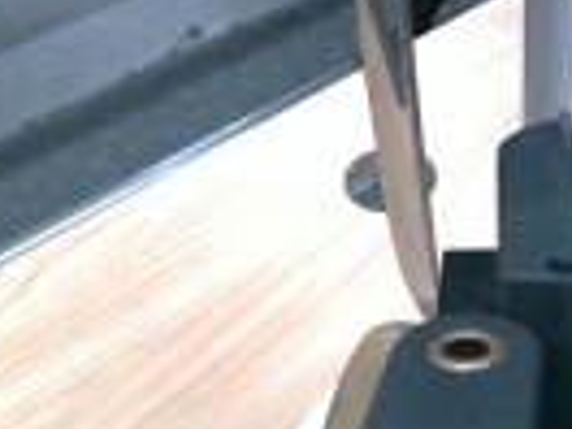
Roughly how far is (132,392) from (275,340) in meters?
0.06

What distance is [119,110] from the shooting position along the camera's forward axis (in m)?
1.52

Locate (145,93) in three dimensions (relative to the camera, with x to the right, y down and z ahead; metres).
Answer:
(-0.208, -0.191, 1.538)

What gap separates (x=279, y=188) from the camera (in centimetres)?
51.3

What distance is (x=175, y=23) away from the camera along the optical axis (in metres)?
1.65

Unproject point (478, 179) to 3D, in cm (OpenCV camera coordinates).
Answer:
(10.3, -1.8, 49.4)

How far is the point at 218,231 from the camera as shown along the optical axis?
498mm

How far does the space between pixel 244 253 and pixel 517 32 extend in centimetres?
22.9

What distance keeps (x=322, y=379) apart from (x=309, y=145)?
0.502 feet

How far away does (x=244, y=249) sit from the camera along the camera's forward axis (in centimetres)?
48.8

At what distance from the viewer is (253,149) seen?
53.7 centimetres

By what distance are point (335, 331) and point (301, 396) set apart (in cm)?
3.6

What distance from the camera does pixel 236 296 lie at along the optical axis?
1.532 feet

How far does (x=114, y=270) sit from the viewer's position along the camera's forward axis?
491 mm

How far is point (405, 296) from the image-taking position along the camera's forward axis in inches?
17.65

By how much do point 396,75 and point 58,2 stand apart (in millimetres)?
1665

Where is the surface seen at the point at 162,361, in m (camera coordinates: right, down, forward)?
(-0.051, 0.065, 0.448)
